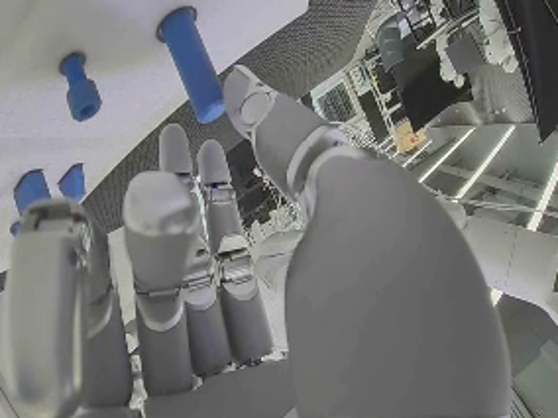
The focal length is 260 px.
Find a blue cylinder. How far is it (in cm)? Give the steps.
Pixel: (179, 30)
Edges: (173, 12), (209, 120)
Size in the image = √((209 − 173)² + (120 − 12)²) = 114 px
Physical size ≈ 4.6 cm
Depth = focal length × physical size ÷ size in the image = 260 × 4.6 ÷ 114 = 10.5 cm
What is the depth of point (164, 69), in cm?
14.7
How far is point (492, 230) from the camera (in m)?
0.359
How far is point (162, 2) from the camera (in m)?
0.096
